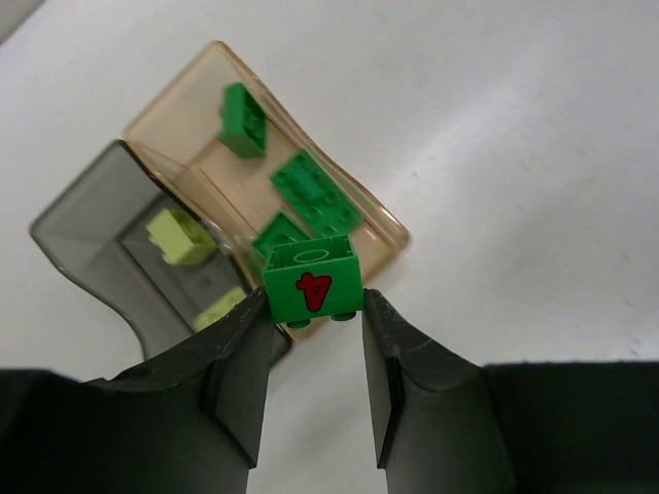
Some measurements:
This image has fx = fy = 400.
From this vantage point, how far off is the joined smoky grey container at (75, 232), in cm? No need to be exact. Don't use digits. twenty-six centimetres
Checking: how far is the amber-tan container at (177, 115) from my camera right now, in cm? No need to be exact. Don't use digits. twenty-five centimetres
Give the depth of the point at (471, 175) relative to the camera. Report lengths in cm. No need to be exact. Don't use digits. twenty-six centimetres
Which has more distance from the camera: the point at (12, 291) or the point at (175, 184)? the point at (12, 291)
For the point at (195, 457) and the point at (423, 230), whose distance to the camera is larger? the point at (423, 230)
